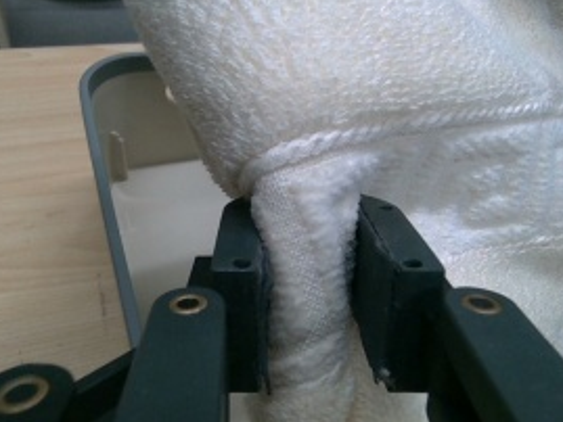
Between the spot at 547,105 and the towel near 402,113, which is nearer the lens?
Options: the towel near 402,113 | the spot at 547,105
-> the towel near 402,113
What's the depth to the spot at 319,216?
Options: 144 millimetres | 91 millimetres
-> 91 millimetres
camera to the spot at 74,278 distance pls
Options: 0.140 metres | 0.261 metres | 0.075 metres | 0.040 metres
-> 0.261 metres
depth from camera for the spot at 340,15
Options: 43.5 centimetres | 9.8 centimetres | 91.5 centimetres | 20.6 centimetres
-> 9.8 centimetres
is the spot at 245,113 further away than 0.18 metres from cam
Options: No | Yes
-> No
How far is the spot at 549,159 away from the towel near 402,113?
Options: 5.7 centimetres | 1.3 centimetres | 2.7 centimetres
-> 5.7 centimetres
